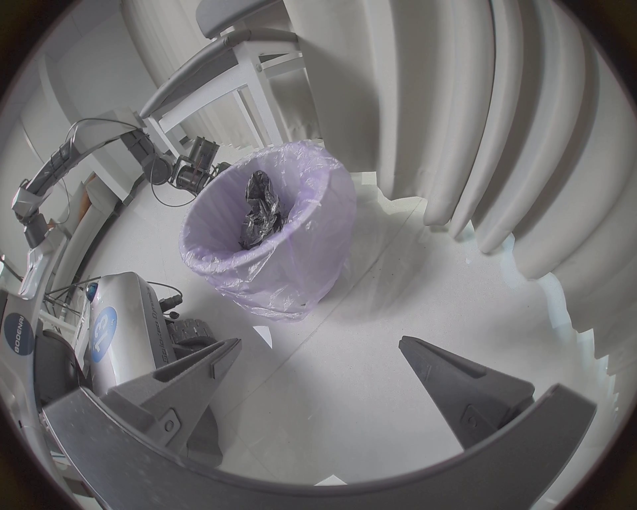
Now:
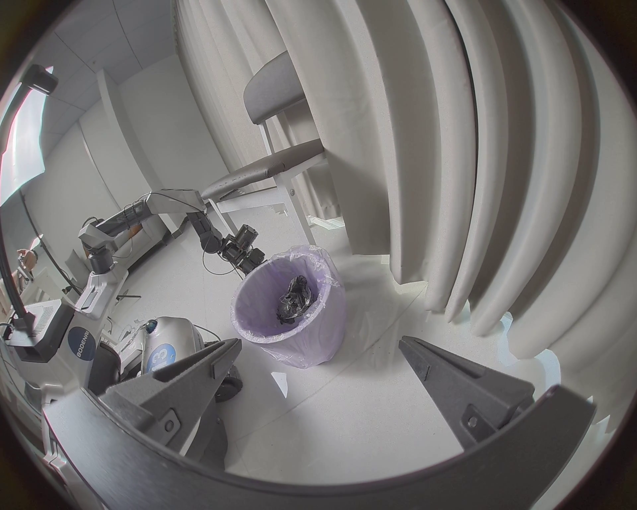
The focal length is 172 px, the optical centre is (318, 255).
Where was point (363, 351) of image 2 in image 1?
[359, 277]
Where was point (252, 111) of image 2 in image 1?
[206, 26]
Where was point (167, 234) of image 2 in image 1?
[118, 203]
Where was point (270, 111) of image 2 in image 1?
[228, 20]
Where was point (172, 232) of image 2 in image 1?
[123, 200]
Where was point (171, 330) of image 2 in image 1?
[112, 290]
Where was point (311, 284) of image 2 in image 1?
[288, 190]
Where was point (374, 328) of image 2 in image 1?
[368, 250]
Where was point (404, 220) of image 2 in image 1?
[404, 109]
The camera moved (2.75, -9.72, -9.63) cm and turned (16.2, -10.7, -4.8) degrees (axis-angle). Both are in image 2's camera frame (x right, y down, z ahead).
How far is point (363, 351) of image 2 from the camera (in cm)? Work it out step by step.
Same point in image 1: (359, 277)
Lens distortion: too large to triangulate
Estimated depth ≈ 41.6 cm
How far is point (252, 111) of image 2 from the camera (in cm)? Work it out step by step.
Same point in image 1: (206, 26)
Lens distortion: too large to triangulate
Estimated depth ≈ 57.3 cm
